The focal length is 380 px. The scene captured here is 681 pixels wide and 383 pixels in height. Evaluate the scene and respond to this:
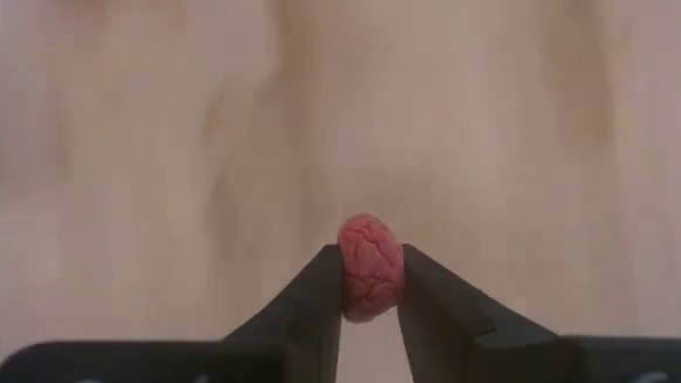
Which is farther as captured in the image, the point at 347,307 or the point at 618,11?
the point at 618,11

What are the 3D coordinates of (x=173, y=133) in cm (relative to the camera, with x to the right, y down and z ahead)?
(-8.4, -2.9, 19.0)

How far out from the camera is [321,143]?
0.177m

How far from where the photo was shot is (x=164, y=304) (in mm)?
190

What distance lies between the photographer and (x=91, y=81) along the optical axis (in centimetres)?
19.9

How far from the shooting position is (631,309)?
0.504 feet

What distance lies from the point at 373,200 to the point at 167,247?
0.106 metres

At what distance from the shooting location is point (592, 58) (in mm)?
157

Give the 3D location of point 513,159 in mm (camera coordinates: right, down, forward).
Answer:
(73, -14, 162)

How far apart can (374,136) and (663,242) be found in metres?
0.123

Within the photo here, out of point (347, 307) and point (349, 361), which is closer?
point (347, 307)

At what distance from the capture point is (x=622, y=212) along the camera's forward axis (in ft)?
0.507

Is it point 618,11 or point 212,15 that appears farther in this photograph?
point 212,15

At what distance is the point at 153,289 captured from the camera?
0.192m

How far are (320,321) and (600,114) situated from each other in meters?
0.153

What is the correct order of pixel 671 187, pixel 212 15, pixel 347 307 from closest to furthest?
pixel 347 307 < pixel 671 187 < pixel 212 15

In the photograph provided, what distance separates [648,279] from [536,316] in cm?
4.5

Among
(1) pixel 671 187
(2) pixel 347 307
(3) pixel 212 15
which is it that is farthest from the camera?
(3) pixel 212 15

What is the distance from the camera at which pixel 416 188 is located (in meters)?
0.169

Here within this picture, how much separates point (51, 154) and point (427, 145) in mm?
199

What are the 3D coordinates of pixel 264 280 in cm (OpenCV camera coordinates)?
(-3.6, 4.2, 18.1)

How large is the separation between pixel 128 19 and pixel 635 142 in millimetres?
243

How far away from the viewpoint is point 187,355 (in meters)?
0.034
